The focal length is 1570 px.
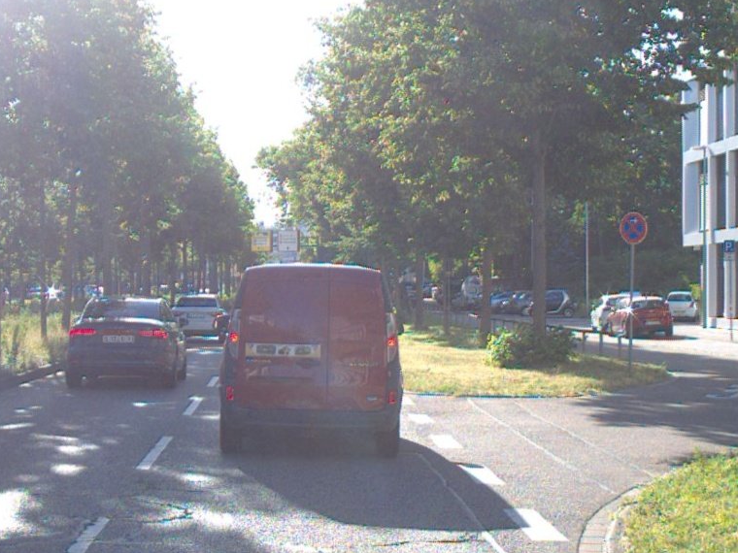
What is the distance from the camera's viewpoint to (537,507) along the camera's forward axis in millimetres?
11536

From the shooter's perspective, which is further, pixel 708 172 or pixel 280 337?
pixel 708 172

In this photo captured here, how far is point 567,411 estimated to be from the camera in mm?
20637

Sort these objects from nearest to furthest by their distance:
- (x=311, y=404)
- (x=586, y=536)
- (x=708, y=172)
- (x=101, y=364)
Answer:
(x=586, y=536)
(x=311, y=404)
(x=101, y=364)
(x=708, y=172)

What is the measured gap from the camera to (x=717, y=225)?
65.3m

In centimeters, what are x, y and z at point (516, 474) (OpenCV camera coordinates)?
(128, 164, 1364)

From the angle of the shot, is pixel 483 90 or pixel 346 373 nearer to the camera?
pixel 346 373

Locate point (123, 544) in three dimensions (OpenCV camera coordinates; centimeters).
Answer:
(-149, 156, 947)

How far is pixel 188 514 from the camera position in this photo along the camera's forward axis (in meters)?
10.9

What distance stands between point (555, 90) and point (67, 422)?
16234mm

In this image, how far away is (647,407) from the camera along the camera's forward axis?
70.5 feet

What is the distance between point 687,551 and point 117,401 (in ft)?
44.2

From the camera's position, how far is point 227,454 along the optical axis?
14538mm

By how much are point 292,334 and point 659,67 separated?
18.8 m

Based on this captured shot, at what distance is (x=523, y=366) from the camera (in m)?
29.8

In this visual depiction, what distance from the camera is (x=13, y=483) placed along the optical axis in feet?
40.0

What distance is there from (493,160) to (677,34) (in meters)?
4.78

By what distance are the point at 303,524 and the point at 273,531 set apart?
39 centimetres

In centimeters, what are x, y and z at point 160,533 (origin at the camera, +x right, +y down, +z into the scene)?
(-132, 155, 991)

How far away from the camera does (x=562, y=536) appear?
400 inches

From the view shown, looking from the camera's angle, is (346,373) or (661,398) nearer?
(346,373)

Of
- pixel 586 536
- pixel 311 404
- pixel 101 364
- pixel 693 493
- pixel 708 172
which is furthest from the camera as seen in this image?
pixel 708 172

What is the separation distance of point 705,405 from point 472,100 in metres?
9.77
